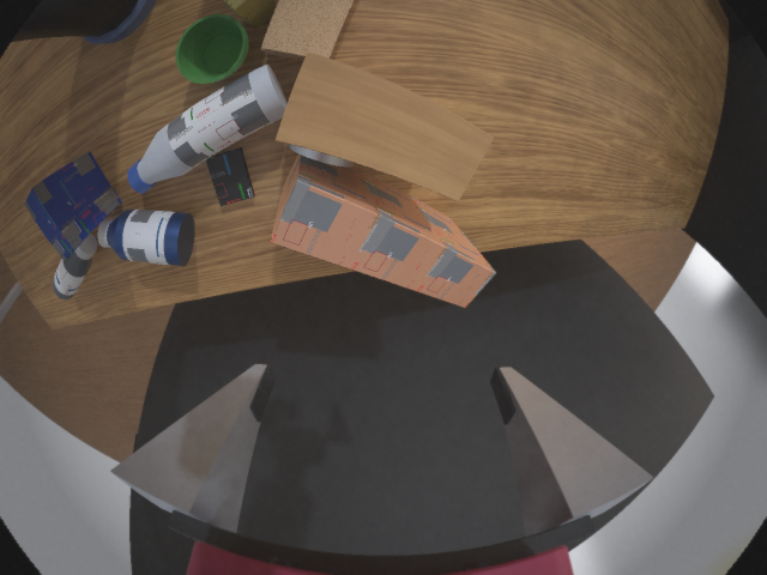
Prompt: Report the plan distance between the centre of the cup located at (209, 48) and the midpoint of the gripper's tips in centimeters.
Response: 16.4

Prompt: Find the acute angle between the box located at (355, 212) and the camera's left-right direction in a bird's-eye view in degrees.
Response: 32

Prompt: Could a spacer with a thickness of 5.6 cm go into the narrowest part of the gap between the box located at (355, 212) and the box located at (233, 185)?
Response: no

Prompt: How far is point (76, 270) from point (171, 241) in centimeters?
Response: 17.0

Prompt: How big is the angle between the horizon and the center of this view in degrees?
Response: 47

